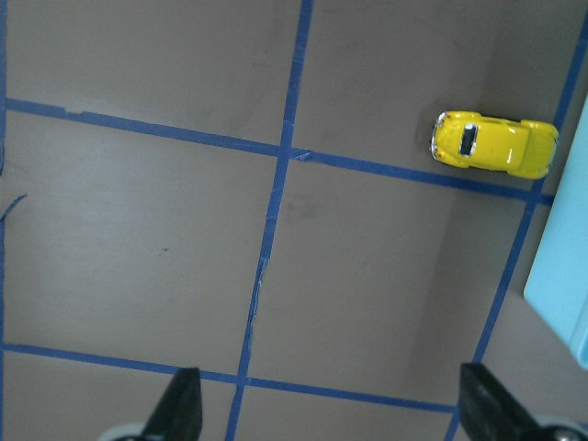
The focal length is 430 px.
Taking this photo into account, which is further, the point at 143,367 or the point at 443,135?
the point at 143,367

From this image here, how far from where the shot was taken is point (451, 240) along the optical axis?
0.41 metres

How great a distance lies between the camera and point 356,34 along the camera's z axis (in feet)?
1.17

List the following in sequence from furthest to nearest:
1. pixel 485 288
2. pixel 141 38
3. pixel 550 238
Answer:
pixel 485 288 > pixel 550 238 > pixel 141 38

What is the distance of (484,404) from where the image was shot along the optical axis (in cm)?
12.6

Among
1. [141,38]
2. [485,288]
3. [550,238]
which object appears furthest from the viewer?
[485,288]

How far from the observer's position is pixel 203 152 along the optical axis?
0.38 meters

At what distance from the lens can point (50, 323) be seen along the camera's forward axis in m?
0.42

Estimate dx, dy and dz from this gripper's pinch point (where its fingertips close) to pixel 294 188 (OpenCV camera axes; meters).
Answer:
(-0.013, -0.087, 0.231)

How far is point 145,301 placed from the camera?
0.42m

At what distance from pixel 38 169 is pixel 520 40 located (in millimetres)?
434

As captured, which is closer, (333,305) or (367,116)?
(367,116)

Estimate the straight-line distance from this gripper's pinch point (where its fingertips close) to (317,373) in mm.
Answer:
306

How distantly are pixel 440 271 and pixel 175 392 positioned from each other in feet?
1.12

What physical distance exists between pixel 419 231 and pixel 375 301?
0.272ft

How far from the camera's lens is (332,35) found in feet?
1.16

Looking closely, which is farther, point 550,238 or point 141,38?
point 550,238

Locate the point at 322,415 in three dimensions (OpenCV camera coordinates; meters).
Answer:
(0.029, 0.212, 0.463)

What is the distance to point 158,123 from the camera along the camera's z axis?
371 millimetres

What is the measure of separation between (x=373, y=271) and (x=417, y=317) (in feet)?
0.23

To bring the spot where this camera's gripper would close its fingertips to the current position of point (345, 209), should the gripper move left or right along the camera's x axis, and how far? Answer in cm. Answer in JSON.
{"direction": "right", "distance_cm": 3.5}

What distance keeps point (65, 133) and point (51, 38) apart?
0.08 metres

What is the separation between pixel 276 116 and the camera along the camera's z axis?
37.2 centimetres

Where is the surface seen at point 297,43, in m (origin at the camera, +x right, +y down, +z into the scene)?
(0.001, -0.148, 0.356)

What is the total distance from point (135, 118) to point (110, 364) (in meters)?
0.25

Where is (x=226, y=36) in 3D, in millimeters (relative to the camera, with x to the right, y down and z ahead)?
(-57, -152, 353)

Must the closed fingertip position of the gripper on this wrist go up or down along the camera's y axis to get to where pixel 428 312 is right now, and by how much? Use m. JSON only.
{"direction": "down", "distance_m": 0.035}
